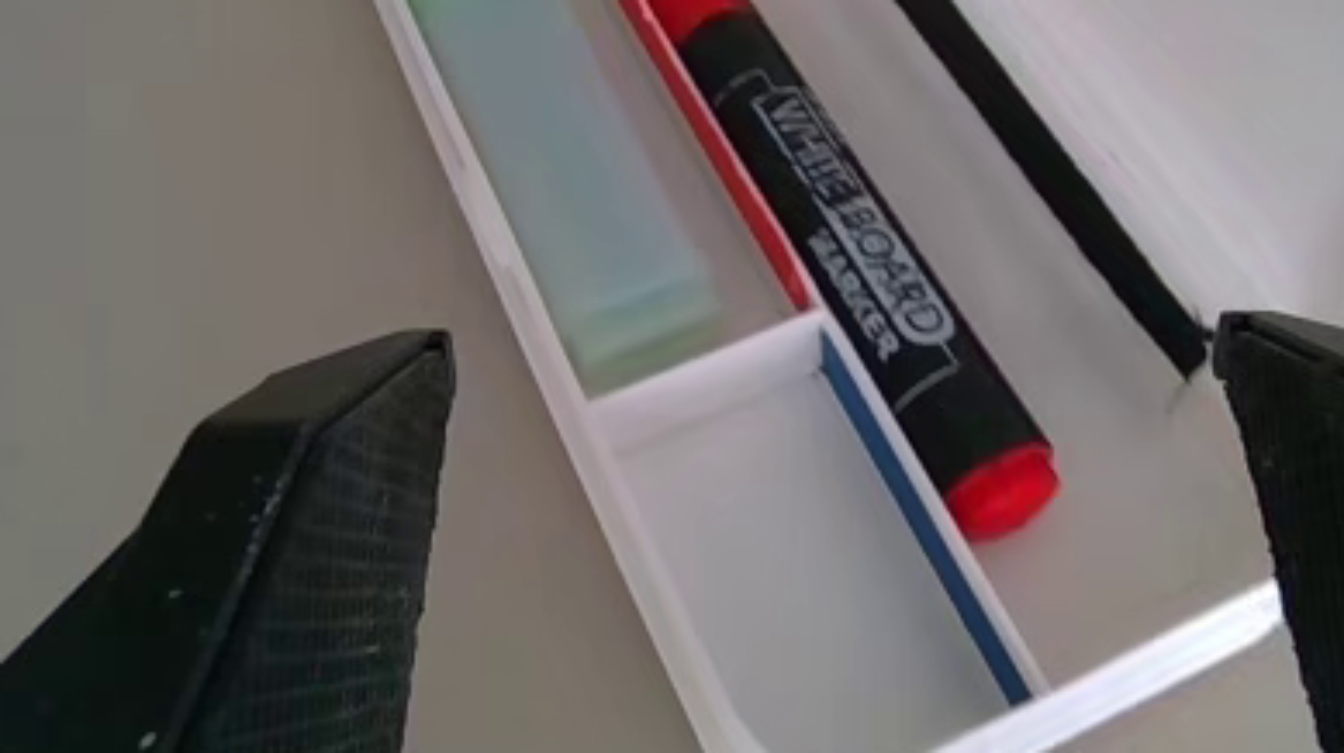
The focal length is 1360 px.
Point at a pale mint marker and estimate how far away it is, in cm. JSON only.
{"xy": [623, 281], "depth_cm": 20.4}
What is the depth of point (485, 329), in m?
0.217
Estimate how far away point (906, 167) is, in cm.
23.3
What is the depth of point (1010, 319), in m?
0.216
